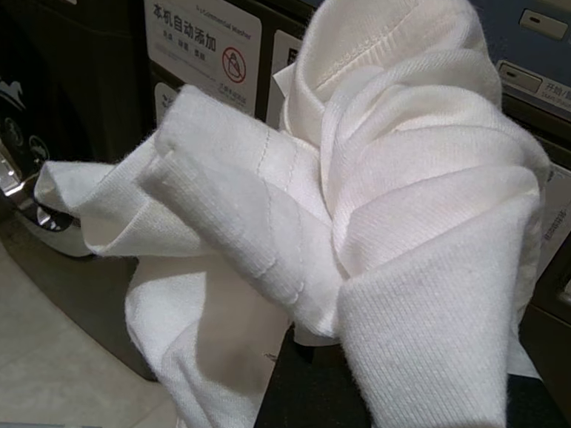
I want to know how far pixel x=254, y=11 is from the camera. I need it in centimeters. 41 cm
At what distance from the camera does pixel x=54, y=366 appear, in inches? 47 in
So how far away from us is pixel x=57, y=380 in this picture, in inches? 46 in
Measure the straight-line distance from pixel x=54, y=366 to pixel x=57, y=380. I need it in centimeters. 4 cm
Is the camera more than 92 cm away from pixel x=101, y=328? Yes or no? yes
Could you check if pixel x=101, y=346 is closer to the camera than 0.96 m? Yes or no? no
